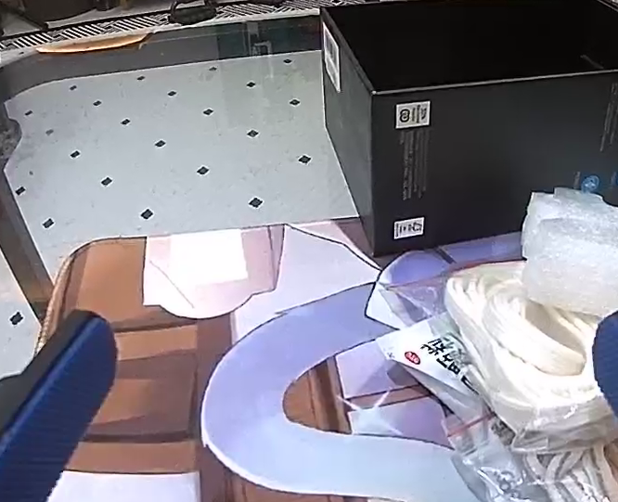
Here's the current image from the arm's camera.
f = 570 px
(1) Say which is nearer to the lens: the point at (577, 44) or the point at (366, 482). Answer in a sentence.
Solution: Of the point at (366, 482) and the point at (577, 44), the one nearer the lens is the point at (366, 482).
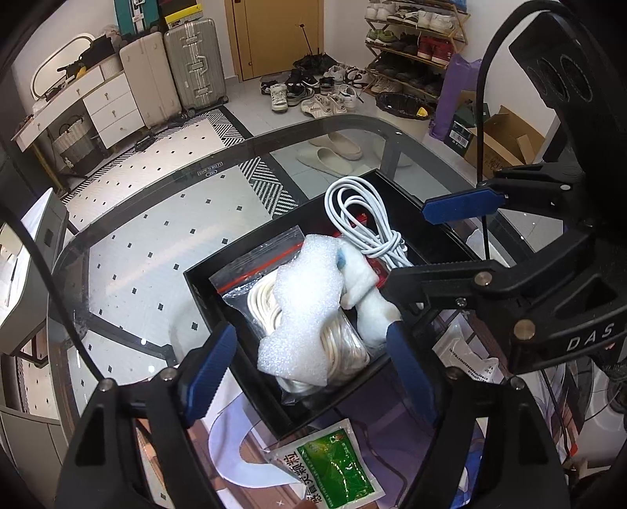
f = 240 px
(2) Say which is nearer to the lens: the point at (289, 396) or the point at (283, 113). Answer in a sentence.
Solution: Of the point at (283, 113) and the point at (289, 396), the one nearer the lens is the point at (289, 396).
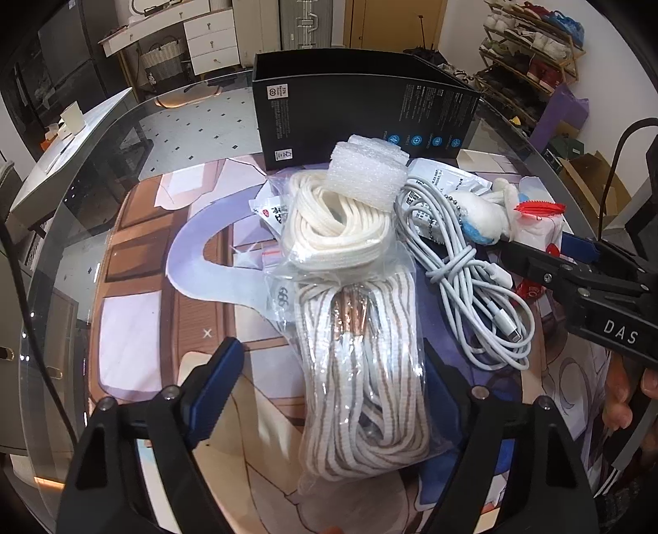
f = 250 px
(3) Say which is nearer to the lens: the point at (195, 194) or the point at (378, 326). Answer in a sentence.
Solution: Of the point at (378, 326) and the point at (195, 194), the one nearer the lens is the point at (378, 326).
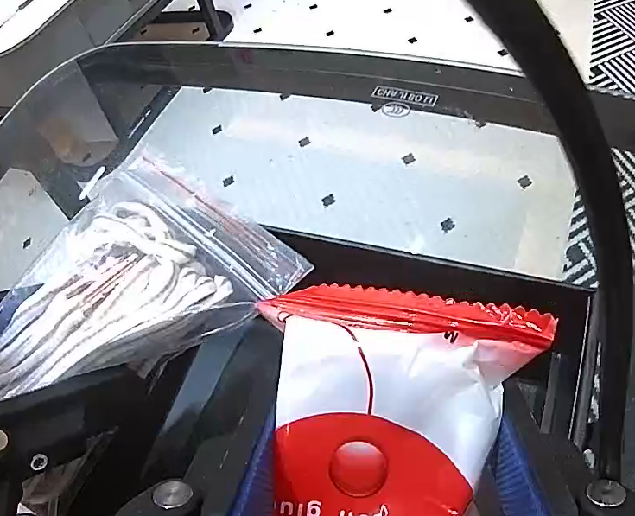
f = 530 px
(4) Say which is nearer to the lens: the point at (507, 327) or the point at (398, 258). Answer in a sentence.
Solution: Of the point at (398, 258) and the point at (507, 327), the one nearer the lens is the point at (507, 327).
